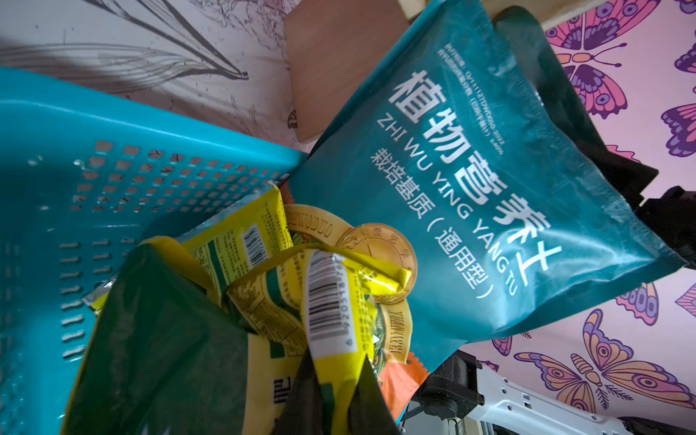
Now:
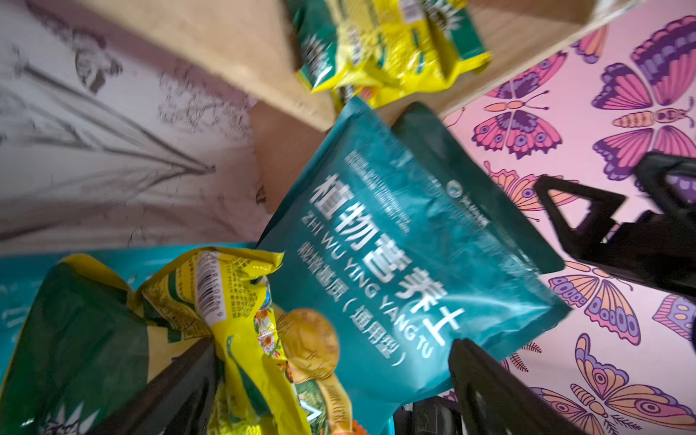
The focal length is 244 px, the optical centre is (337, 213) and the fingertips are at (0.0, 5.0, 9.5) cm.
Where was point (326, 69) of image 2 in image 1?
out of view
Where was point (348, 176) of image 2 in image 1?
[442, 74]
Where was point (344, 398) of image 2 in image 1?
[408, 327]
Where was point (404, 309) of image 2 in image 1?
[501, 236]
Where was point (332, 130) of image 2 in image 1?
[422, 16]
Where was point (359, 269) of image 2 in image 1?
[448, 185]
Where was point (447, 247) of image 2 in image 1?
[549, 177]
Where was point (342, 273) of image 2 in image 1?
[429, 187]
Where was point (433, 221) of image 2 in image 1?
[531, 146]
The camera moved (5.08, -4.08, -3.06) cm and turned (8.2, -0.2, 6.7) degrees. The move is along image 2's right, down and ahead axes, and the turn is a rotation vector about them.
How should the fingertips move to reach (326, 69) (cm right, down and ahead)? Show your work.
Same point in image 1: out of view, so can't triangulate
Estimated depth ≈ 20.0 cm
Right of the camera ≈ -0.9 cm
Down from the camera ≈ -11.0 cm
Offset = (right, down, depth) − fingertips = (-0.9, -11.0, 20.0) − (0.0, 5.0, 9.5) = (-0.9, -16.0, 10.5) cm
Between the fingers? no
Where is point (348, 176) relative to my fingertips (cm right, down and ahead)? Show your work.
Same point in image 1: (442, 74)
Lens distortion: small
Without the rotation = (442, 74) rotated by (-8.2, 0.2, -6.7) degrees = (422, 107)
Shift in x = 422 − 348 = 74 px
Pixels from centre = 422 − 337 = 85 px
Depth = (focal length × move right − pixels from centre × move ahead) ÷ shift = (244 × 5.08 − 85 × (-3.06)) ÷ 74 = (1239.52 − (-260.1)) ÷ 74 = 1499.62 ÷ 74 = 20.3 cm
Right of the camera ≈ 1.0 cm
Down from the camera ≈ -2.9 cm
Offset = (right, down, depth) − fingertips = (1.0, -2.9, 20.3) − (0.0, 5.0, 9.5) = (1.0, -7.9, 10.8) cm
Between the fingers? no
